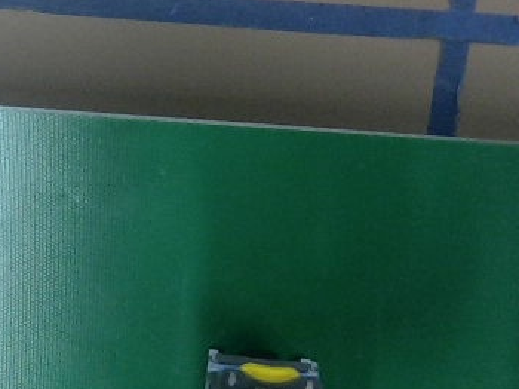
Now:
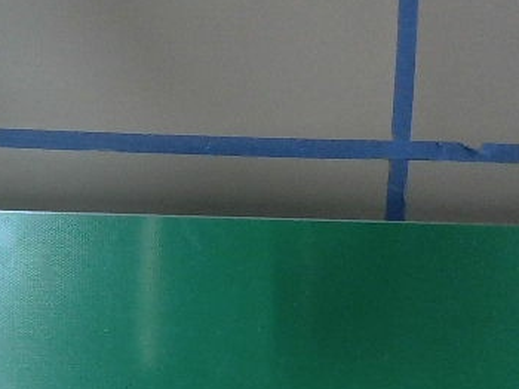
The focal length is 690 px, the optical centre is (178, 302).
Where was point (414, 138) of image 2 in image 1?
[481, 9]
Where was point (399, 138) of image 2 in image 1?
[459, 8]
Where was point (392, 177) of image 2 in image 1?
[443, 67]
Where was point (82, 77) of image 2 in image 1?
out of view
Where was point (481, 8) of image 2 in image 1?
out of view
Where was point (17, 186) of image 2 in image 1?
out of view
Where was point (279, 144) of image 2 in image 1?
[279, 10]
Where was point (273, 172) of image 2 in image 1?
[268, 54]
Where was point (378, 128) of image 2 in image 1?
out of view
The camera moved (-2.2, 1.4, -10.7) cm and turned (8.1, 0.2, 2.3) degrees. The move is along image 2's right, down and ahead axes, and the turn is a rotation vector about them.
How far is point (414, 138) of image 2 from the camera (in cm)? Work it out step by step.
In image 1: (481, 9)
Lens distortion: small
With the camera's turn undone = (481, 9) rotated by (-8.1, -0.2, -2.3) degrees = (454, 108)
Parallax in x = 454 - 414 = 40 px
Pixels from centre = 454 - 178 = 276 px
Depth = (focal length * move right - pixels from centre * move ahead) / parallax = (690 * (-2.2) - 276 * (-10.7)) / 40 = (-1518 - (-2953.2)) / 40 = 1435.2 / 40 = 35.9 cm
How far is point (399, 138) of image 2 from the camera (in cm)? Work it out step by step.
In image 1: (459, 8)
Lens distortion: small
With the camera's turn undone = (459, 8) rotated by (-8.1, -0.2, -2.3) degrees = (433, 107)
Parallax in x = 433 - 399 = 34 px
Pixels from centre = 433 - 178 = 255 px
Depth = (focal length * move right - pixels from centre * move ahead) / parallax = (690 * (-2.2) - 255 * (-10.7)) / 34 = (-1518 - (-2728.5)) / 34 = 1210.5 / 34 = 35.6 cm
